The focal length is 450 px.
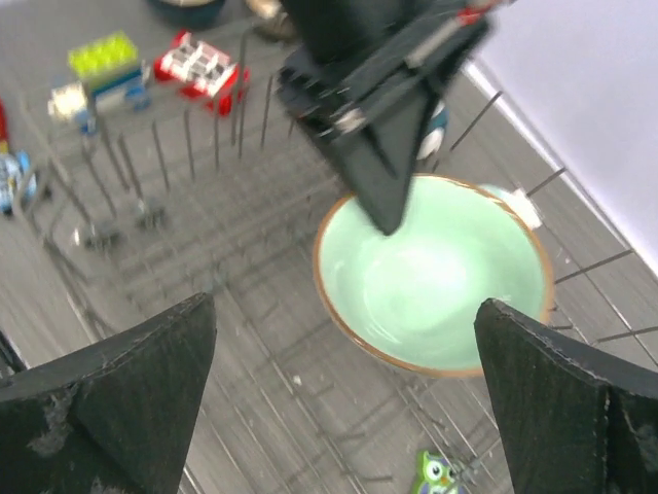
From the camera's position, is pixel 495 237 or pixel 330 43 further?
pixel 495 237

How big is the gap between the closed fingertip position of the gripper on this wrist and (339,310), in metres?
0.08

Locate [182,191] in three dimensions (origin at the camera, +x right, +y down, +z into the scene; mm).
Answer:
(-170, -64, 530)

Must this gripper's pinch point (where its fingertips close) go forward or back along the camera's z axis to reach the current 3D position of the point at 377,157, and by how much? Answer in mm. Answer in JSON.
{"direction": "forward", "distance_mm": 79}

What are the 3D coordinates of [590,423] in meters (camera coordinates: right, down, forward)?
(0.046, 0.031, 0.075)

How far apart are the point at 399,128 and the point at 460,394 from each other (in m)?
0.39

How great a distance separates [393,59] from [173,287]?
1.246ft

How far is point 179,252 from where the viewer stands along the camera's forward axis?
503 millimetres

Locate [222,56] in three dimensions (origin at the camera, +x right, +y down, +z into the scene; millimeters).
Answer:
(-134, -242, 573)

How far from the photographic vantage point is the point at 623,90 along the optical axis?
1.856 ft

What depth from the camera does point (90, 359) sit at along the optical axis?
0.302 feet

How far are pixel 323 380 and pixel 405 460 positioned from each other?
124 millimetres

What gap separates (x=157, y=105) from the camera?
0.56 meters

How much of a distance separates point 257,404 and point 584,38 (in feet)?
2.02

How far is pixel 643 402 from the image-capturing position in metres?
0.06

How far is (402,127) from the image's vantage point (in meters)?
0.23

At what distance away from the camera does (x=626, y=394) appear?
0.07m

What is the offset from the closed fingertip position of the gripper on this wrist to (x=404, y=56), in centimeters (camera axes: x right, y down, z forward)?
(2.6, -10.0, 3.6)

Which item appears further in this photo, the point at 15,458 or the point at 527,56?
the point at 527,56

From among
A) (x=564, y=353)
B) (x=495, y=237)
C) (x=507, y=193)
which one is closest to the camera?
(x=564, y=353)

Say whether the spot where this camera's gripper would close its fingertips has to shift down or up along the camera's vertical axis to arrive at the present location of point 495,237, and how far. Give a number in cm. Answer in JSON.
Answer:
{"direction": "up", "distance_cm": 2.6}

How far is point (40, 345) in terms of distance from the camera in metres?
0.44

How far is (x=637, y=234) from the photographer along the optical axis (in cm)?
64.9

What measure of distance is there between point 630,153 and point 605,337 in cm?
26.0

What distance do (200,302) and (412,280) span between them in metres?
0.15

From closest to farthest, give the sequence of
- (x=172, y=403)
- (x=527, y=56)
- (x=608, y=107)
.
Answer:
(x=172, y=403), (x=608, y=107), (x=527, y=56)

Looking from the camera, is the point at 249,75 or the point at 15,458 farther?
the point at 249,75
